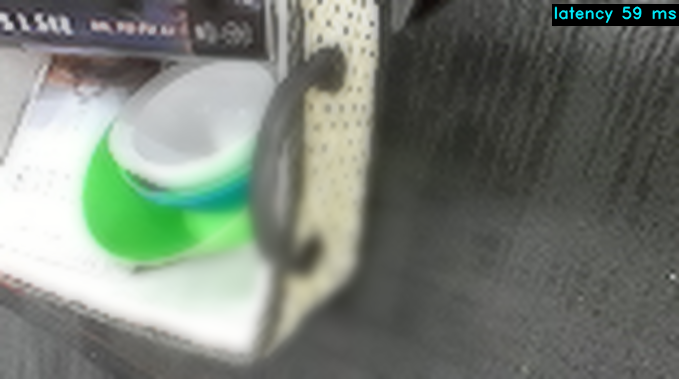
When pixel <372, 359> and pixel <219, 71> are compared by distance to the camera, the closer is pixel <219, 71>.
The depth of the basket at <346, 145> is 320mm.
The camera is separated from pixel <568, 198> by 326mm.
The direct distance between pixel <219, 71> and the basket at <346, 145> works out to 141mm.
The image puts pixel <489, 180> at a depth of 351mm.
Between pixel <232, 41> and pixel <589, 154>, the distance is 287mm.
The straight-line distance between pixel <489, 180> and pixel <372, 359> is 238mm.
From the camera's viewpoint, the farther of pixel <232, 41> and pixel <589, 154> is pixel <589, 154>.
